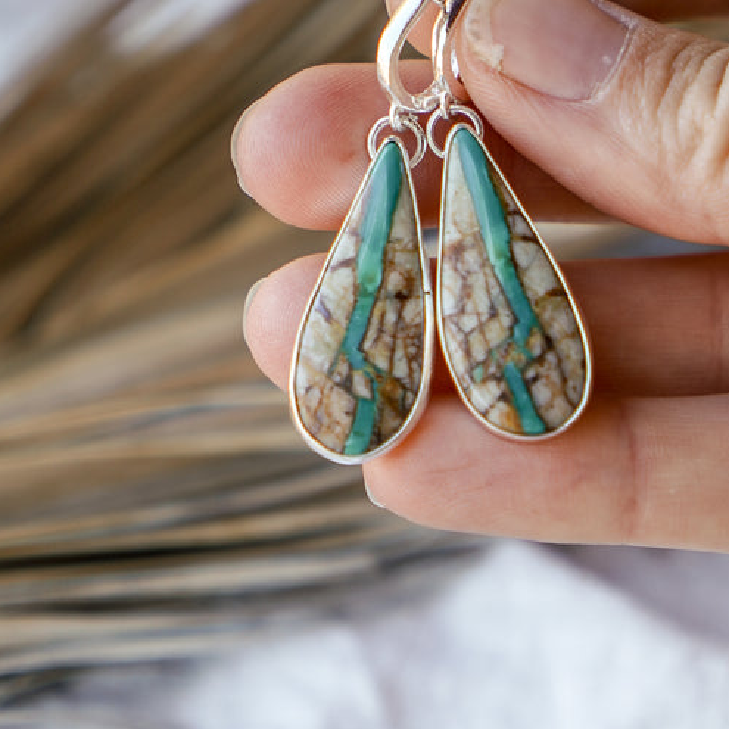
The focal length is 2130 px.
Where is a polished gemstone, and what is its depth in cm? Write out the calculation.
Location: (365, 323)
Endpoints: (345, 458), (396, 145)
Span in pixels = sqrt((396 - 345)^2 + (458 - 145)^2) = 317 px
Real span ≈ 3.0 cm
Distance = focal length * real span / span in pixels = 2130 * 3.0 / 317 = 20.2 cm
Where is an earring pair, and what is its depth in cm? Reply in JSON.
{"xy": [473, 276], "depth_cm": 19.9}
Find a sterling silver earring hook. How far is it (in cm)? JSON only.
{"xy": [436, 43], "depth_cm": 20.0}
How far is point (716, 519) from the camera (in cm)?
19.7
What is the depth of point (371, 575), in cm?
23.2
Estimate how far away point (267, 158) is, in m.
0.200
